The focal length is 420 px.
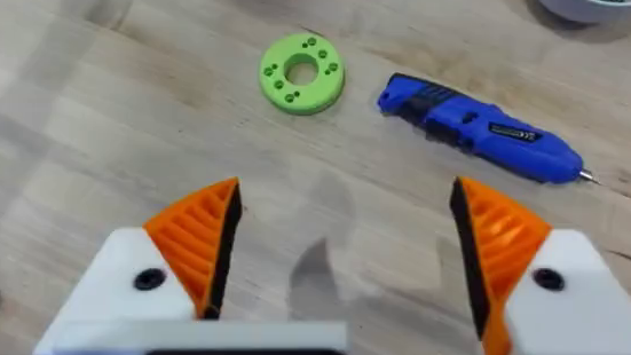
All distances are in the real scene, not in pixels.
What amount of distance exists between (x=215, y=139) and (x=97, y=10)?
219 millimetres

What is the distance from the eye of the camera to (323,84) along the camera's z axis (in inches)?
17.17

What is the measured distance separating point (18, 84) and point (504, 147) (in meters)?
0.525

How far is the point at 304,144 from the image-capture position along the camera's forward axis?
44.5cm

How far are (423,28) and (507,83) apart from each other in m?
0.113

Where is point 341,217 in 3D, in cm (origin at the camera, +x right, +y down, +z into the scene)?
(2.7, 4.0, 42.5)

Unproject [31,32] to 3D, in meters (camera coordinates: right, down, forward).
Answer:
(-0.328, -0.168, 0.499)

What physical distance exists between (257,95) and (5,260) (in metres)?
0.302

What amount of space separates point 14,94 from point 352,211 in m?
0.396

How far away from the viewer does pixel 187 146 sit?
45.4 cm

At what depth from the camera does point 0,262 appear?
0.439 metres

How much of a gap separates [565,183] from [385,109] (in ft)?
0.655

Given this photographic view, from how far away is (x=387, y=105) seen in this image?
425 mm

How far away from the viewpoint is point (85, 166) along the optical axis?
456 millimetres

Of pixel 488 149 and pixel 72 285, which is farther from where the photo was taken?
pixel 72 285

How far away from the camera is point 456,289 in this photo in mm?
401

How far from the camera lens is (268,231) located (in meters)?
0.427

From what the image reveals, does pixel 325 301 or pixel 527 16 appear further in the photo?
pixel 527 16

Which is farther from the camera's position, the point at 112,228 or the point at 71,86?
the point at 71,86

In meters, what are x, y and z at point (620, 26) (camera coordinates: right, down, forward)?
(0.346, -0.171, 0.452)

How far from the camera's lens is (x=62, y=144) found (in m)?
0.464
